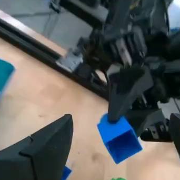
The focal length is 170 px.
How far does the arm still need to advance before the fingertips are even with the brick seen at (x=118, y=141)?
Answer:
I'd say 0.053 metres.
